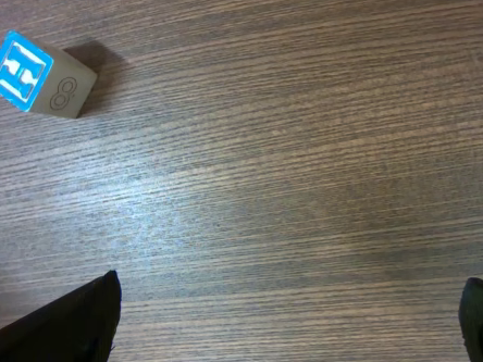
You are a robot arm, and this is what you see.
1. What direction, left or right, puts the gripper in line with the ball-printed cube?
Left
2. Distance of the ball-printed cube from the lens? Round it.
0.17 m
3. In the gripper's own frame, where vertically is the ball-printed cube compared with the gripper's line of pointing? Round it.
Up 0.04 m
